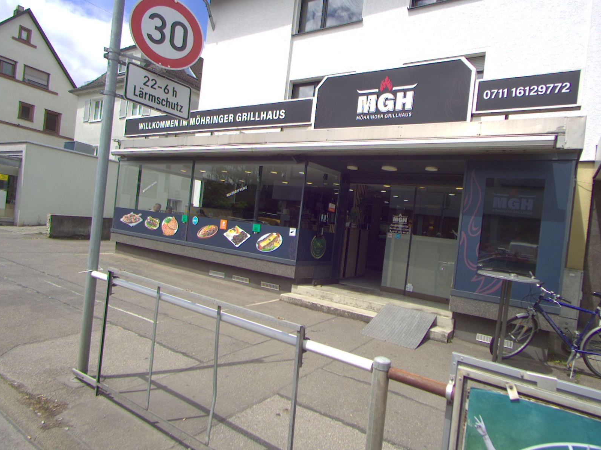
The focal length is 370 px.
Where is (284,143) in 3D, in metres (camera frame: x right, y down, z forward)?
(-0.30, -1.55, 7.39)

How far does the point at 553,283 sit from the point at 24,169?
16980mm

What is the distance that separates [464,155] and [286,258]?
3.65m

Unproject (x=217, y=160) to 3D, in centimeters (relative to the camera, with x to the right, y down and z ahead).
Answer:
(-185, -138, 847)

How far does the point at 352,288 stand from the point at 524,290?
11.1 feet

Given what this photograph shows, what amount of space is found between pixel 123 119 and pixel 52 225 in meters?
10.9

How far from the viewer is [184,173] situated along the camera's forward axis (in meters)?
12.2

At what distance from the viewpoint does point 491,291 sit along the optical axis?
16.8ft

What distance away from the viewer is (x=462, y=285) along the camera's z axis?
536cm

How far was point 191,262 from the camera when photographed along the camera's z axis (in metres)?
8.98

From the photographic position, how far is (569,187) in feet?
15.4

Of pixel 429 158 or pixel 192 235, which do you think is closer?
pixel 429 158

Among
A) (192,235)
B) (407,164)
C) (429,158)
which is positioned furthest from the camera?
(192,235)

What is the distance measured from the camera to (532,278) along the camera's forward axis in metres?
4.89

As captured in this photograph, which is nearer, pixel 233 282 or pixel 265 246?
pixel 265 246

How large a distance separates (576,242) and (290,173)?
621 cm

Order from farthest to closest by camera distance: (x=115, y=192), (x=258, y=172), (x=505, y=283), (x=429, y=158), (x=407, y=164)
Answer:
(x=115, y=192) > (x=258, y=172) > (x=407, y=164) > (x=429, y=158) > (x=505, y=283)

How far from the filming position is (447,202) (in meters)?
13.1

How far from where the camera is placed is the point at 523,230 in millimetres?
4968

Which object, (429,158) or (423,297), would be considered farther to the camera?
(423,297)

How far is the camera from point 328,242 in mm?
7807

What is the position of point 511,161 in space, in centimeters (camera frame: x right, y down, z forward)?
(299, -87, 511)

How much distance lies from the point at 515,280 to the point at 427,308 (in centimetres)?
210
